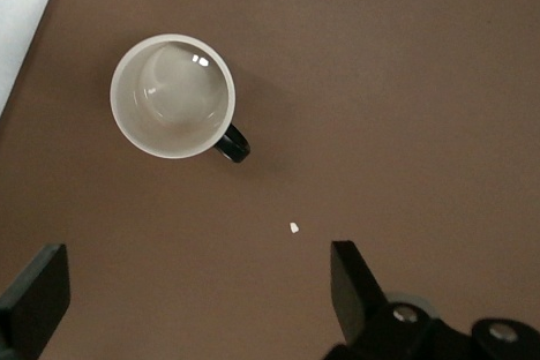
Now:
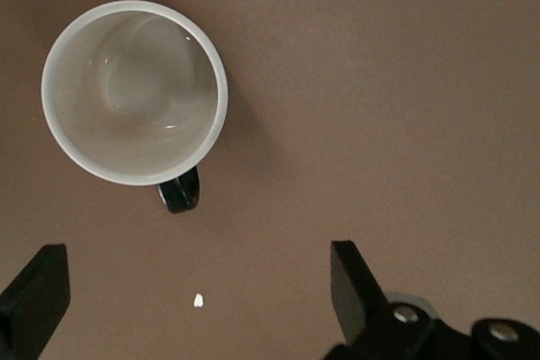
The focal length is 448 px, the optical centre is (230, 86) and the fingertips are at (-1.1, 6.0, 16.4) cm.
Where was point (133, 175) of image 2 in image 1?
[191, 149]
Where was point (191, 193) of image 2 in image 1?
[242, 143]
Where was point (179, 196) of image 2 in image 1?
[235, 149]
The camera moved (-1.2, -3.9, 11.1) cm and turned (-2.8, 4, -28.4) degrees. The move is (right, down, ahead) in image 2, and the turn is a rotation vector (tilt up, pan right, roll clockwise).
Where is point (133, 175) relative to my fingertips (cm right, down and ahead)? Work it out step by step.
Same point in image 1: (191, 149)
Lens distortion: small
Corrected for the turn = (191, 149) rotated by (2.8, -4, 28.4) degrees = (141, 94)
Shift in y = 94 - 175 = -81 px
Pixels from centre = 94 - 86 = 8 px
Depth = (focal length * move down - pixels from centre * move ahead) / shift = (448 * (-3.9) - 8 * 11.1) / (-81) = (-1747.2 - 88.8) / (-81) = -1836 / (-81) = 22.7 cm
Right of the camera = (x - centre x) * depth / focal length = (133 - 230) * 22.7 / 448 = -4.9 cm
Down from the camera = (y - centre y) * depth / focal length = (175 - 86) * 22.7 / 448 = 4.5 cm
From the fingertips = (right, down, depth) - fingertips = (-4.9, 4.5, 22.7) - (-1.1, 6.0, 16.4) = (-3.8, -1.5, 6.3) cm
If I closed now, would that point be between the fingertips? no
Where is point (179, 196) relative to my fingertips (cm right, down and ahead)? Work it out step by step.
Same point in image 1: (235, 149)
Lens distortion: small
Corrected for the turn = (235, 149) rotated by (2.8, -4, 28.4) degrees = (180, 115)
Shift in y = 115 - 196 = -81 px
Pixels from centre = 115 - 86 = 29 px
Depth = (focal length * move down - pixels from centre * move ahead) / shift = (448 * (-3.9) - 29 * 11.1) / (-81) = (-1747.2 - 321.9) / (-81) = -2069.1 / (-81) = 25.5 cm
Right of the camera = (x - centre x) * depth / focal length = (179 - 230) * 25.5 / 448 = -2.9 cm
Down from the camera = (y - centre y) * depth / focal length = (196 - 86) * 25.5 / 448 = 6.3 cm
From the fingertips = (right, down, depth) - fingertips = (-2.9, 6.3, 25.5) - (-1.1, 6.0, 16.4) = (-1.8, 0.3, 9.1) cm
If I closed now, would that point be between the fingertips? no
